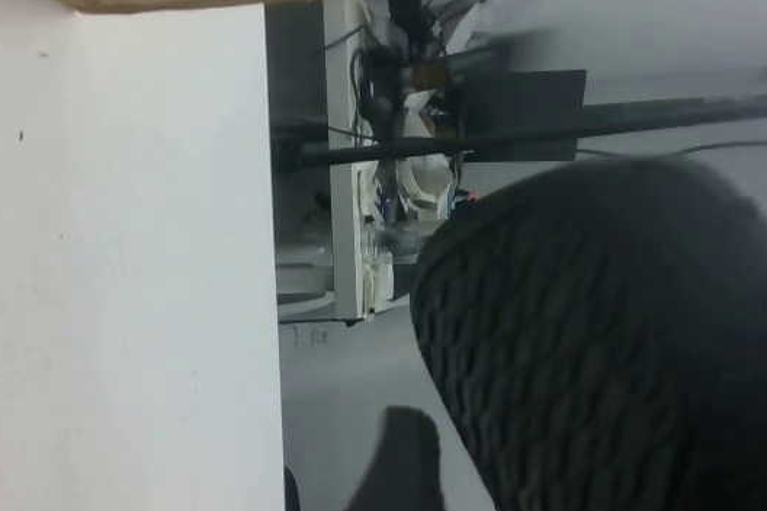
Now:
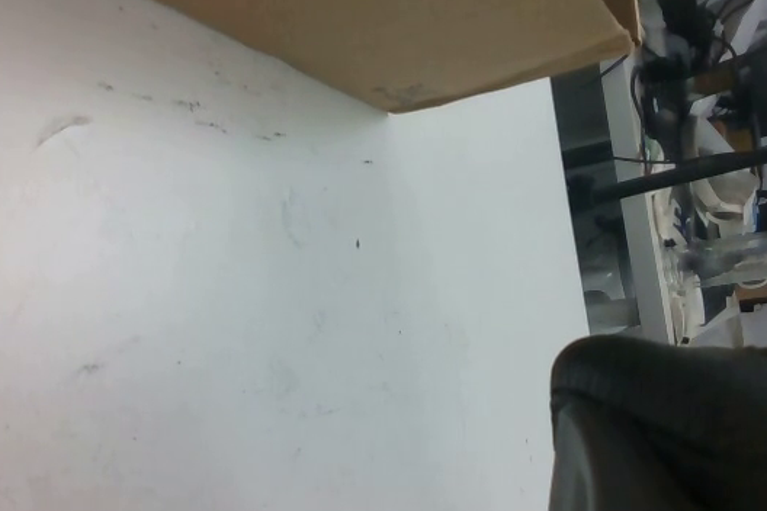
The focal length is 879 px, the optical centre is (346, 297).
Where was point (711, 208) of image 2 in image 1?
[411, 195]
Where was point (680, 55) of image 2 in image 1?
[400, 47]
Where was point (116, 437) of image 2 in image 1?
out of view
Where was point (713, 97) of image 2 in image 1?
[426, 94]
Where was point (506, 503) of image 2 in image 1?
[161, 423]
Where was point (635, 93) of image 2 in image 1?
[354, 73]
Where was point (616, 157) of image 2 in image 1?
[330, 128]
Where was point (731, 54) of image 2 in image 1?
[443, 54]
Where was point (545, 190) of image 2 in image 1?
[245, 136]
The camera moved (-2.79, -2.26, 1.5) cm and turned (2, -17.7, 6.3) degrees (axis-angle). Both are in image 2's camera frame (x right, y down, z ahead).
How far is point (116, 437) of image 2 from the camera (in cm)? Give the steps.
Same point in image 1: out of view, so can't triangulate
Depth ≈ 25.0 cm
